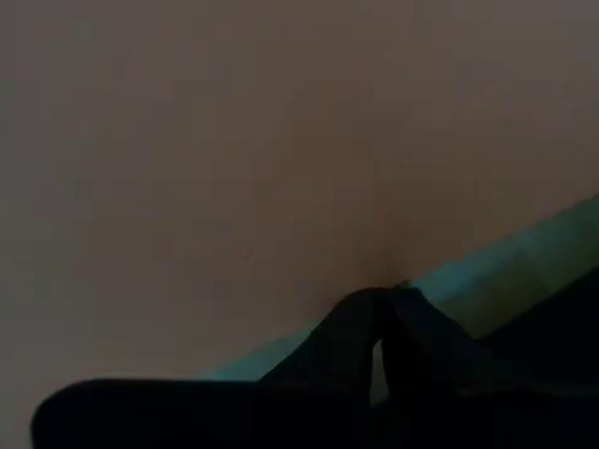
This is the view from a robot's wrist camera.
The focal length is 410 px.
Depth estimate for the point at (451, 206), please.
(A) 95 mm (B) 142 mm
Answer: A
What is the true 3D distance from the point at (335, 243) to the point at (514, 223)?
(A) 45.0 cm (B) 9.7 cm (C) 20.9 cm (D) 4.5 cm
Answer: D
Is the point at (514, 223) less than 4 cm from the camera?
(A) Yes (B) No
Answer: B
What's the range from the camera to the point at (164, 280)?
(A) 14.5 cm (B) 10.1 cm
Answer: B
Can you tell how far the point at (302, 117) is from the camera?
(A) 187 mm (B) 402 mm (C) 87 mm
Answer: C
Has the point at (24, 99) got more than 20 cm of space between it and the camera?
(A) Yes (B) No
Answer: B
